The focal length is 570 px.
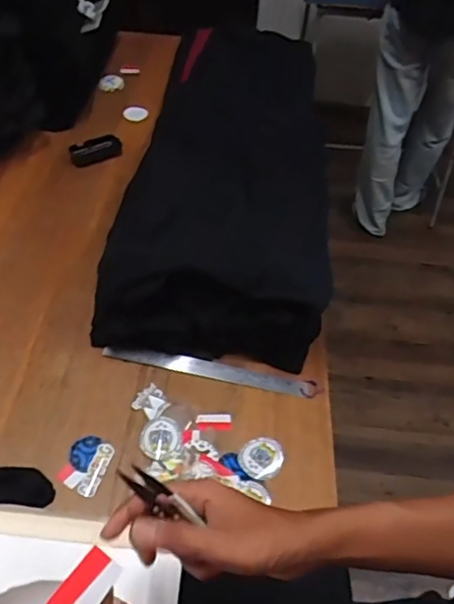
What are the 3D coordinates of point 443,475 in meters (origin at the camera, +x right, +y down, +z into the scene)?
(0.640, 0.516, 1.676)

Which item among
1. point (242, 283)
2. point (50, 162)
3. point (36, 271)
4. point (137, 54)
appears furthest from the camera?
point (137, 54)

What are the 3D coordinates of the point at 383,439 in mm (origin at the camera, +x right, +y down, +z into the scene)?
(478, 420, 1725)

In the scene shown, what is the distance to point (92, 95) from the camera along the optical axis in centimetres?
135.4

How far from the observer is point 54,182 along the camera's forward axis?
1135 mm

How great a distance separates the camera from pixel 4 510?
57.2cm

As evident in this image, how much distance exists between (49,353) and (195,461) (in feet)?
0.961

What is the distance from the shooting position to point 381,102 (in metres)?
1.896

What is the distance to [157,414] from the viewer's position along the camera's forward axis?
83.7 cm

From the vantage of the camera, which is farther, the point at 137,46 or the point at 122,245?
the point at 137,46

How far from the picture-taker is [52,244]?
1026 mm

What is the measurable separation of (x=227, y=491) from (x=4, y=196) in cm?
87.1

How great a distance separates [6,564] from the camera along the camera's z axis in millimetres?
532

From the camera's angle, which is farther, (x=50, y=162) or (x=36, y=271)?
(x=50, y=162)

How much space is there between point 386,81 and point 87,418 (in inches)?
60.13

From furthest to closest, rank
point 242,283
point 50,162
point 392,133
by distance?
1. point 392,133
2. point 50,162
3. point 242,283

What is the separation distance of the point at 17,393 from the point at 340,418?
3.810 feet

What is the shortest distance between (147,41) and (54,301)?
2.900ft

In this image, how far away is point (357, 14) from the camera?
6.107 ft

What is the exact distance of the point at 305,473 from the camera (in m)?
0.801

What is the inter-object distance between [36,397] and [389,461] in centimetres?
118.9

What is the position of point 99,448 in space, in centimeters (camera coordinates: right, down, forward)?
(-18.0, 20.8, 79.0)

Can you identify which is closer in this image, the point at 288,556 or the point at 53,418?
the point at 288,556
